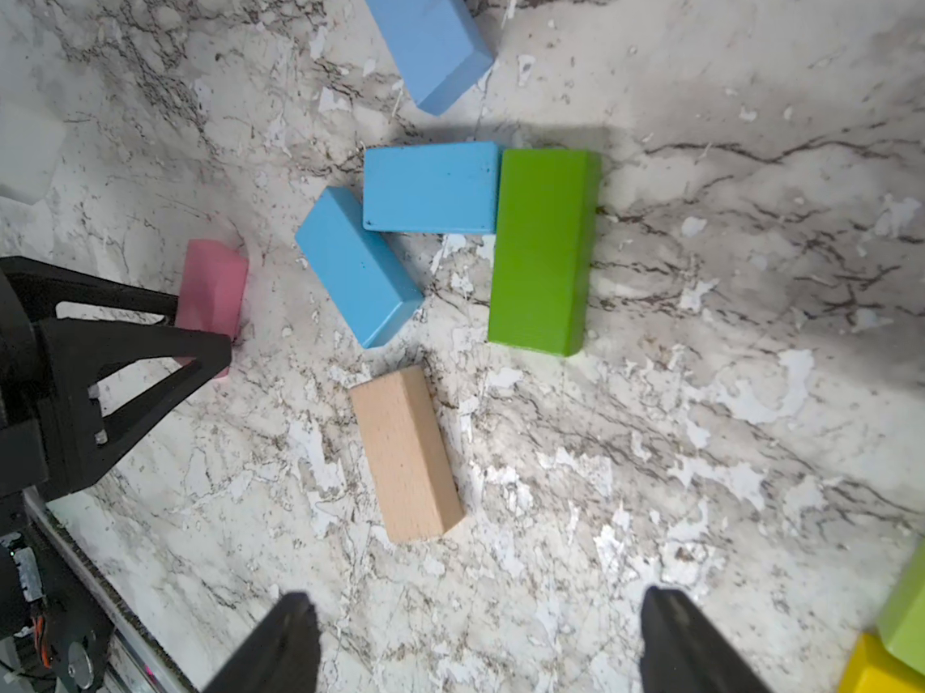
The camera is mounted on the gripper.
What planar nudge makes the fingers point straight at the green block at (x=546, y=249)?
2.4 cm right; 2.9 cm up
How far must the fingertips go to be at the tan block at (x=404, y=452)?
11.7 cm
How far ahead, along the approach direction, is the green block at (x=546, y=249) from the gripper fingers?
10.1 cm
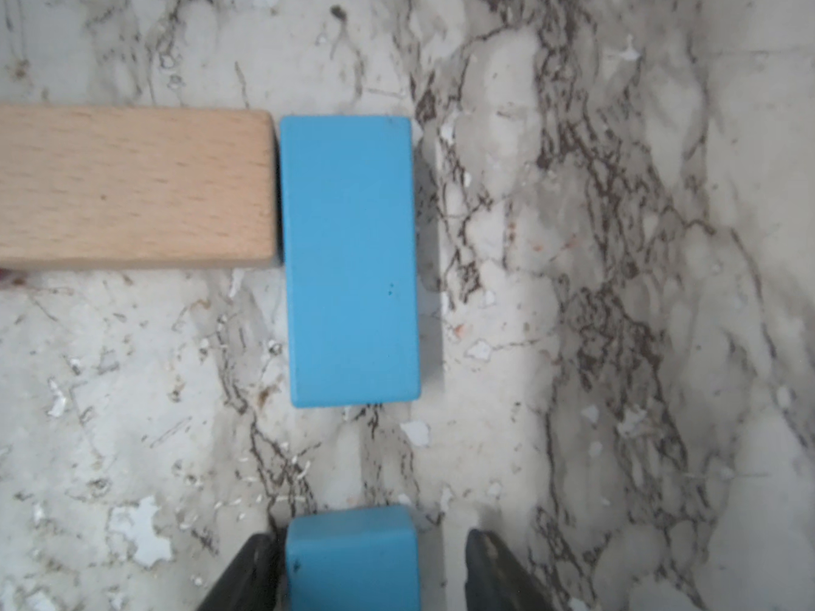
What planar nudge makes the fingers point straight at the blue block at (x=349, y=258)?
0.4 cm left; 6.1 cm up
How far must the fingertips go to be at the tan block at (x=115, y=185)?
9.3 cm
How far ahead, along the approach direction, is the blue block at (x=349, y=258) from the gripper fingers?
2.2 cm
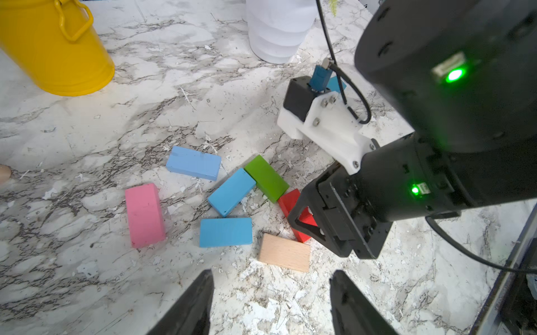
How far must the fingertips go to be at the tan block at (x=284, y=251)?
13.2 cm
